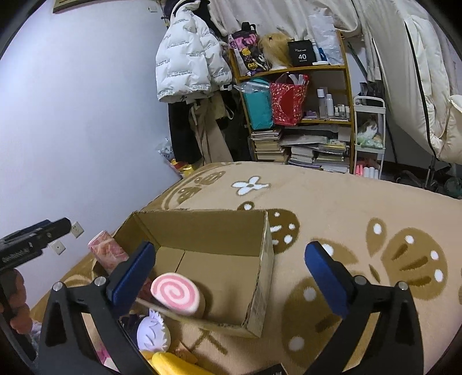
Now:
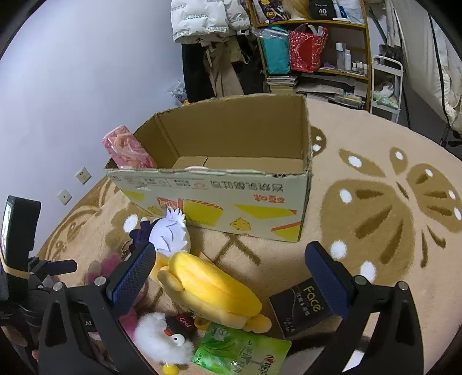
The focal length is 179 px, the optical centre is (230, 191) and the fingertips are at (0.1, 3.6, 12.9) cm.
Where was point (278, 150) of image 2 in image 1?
[247, 252]
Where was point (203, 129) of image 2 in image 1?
[178, 231]
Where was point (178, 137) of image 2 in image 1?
[157, 232]
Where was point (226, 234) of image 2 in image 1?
[200, 329]
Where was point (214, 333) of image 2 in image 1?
out of view
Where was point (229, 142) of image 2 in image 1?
[202, 242]
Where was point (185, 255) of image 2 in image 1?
[163, 358]
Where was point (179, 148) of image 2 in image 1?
[159, 240]
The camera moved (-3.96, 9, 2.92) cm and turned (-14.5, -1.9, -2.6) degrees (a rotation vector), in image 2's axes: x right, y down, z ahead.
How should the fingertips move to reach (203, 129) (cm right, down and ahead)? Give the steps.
In image 1: (178, 231)
Lens distortion: too large to triangulate
Estimated depth: about 27.8 cm
Right of the camera: about -4.4 cm
Down from the camera: about -10.0 cm
From the fingertips = (right, down, depth) - fingertips = (-4.4, -10.0, 27.8) - (0.1, 3.6, 12.9) = (-4.5, -13.6, 14.9) cm
Between the fingers? no
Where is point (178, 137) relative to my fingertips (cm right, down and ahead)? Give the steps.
In image 1: (157, 232)
Lens distortion: too large to triangulate
Estimated depth: about 30.6 cm
Right of the camera: about -9.4 cm
Down from the camera: about -9.9 cm
From the fingertips = (right, down, depth) - fingertips = (-9.4, -9.9, 30.6) - (0.1, 3.6, 12.9) = (-9.5, -13.5, 17.7) cm
Between the fingers? no
